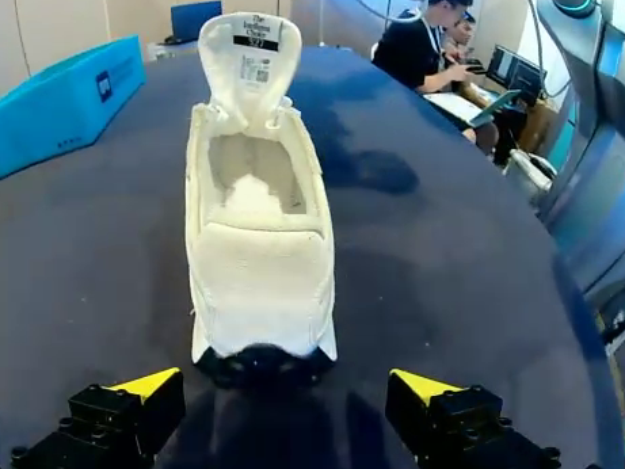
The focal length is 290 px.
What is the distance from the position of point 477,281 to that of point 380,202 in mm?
125

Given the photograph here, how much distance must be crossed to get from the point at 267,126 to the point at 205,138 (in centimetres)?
4.8

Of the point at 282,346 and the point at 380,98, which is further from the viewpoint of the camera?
the point at 380,98

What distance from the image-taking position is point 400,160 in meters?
0.354

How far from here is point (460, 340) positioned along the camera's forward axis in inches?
7.58

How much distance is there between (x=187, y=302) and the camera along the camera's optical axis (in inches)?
7.50

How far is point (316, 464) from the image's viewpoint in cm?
12.8

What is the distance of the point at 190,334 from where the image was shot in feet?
0.572

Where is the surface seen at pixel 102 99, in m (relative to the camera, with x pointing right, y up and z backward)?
(-0.353, 0.250, -0.359)

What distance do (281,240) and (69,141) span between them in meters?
0.469

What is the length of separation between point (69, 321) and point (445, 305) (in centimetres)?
30.9

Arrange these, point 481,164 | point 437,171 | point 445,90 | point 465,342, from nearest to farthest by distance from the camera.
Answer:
point 465,342, point 437,171, point 481,164, point 445,90

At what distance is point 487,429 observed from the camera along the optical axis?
0.052m

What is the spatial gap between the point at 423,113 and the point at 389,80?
203mm

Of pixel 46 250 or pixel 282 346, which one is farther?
pixel 46 250

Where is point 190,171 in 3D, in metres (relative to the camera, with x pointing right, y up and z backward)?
(-0.064, 0.035, -0.140)

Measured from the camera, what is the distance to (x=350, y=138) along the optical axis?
0.377 metres

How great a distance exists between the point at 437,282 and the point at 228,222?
0.658ft

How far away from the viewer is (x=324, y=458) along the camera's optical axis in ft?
0.428

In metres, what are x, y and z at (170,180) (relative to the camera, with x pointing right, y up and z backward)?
(-0.154, 0.062, -0.284)

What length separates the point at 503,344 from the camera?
19.2 cm

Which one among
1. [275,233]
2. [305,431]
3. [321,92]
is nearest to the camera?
[275,233]
